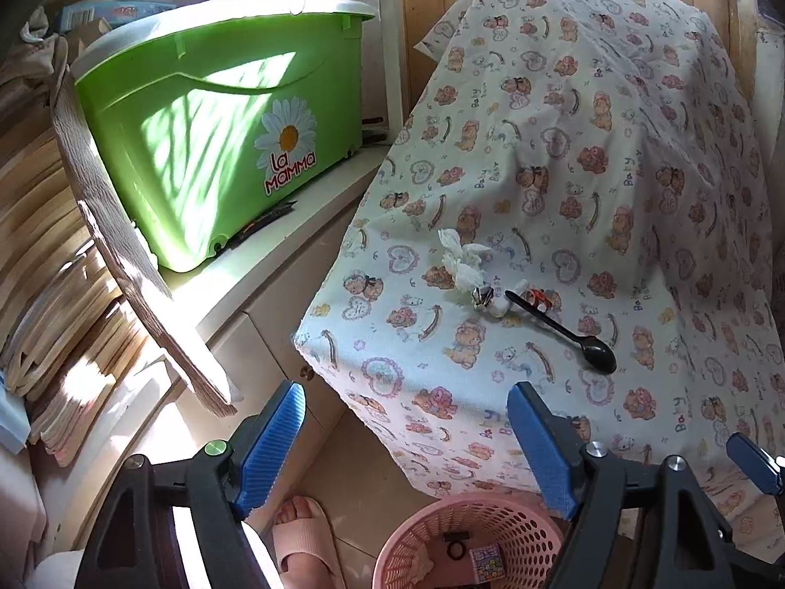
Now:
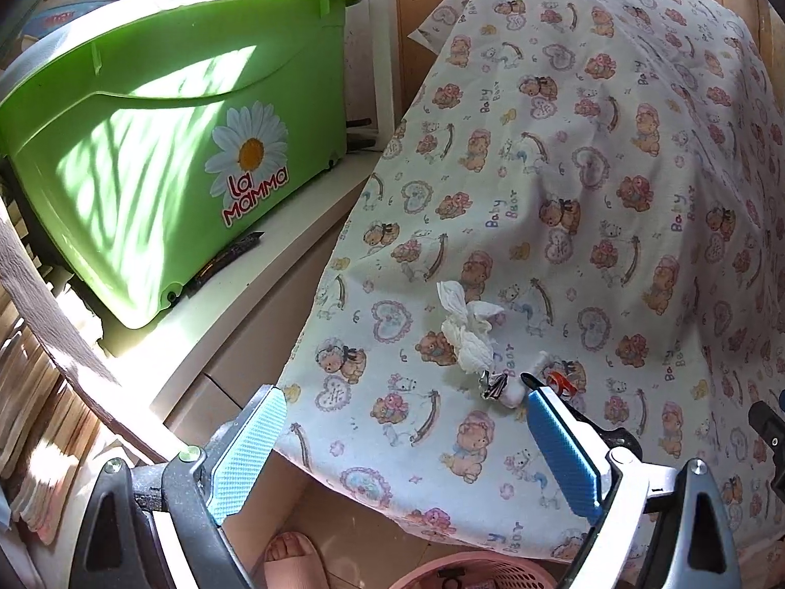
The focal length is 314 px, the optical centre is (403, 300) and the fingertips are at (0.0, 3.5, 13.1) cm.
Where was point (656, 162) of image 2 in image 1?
[609, 135]
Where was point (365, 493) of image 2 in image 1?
[381, 378]
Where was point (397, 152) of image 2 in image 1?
[406, 140]
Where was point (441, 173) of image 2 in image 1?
[441, 153]
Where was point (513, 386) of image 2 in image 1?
[499, 300]
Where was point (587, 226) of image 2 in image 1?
[555, 187]
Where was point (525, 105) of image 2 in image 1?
[505, 99]
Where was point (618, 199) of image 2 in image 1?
[579, 165]
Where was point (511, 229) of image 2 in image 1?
[494, 189]
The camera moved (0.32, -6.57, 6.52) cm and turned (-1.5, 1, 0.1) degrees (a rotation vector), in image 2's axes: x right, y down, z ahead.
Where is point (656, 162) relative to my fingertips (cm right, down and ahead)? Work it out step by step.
Match in image 1: (609, 135)
Lens distortion: too large to triangulate
Estimated depth ~ 17.5 cm
Right of the camera ~ 20.7 cm
Down from the camera ~ -11.3 cm
Offset = (right, down, depth) - fingertips = (20.7, -11.3, 17.5) - (0.0, 3.5, 13.1) = (20.7, -14.8, 4.4) cm
If I closed now, would that point be between the fingertips? no
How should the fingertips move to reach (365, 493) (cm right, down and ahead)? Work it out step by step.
Match in image 1: (381, 378)
Lens distortion: too large to triangulate
Estimated depth ~ 16.5 cm
Right of the camera ~ -2.3 cm
Down from the camera ~ 11.8 cm
Offset = (right, down, depth) - fingertips = (-2.3, 11.8, 16.5) - (0.0, 3.5, 13.1) = (-2.3, 8.3, 3.4) cm
If I closed now, would that point be between the fingertips? no
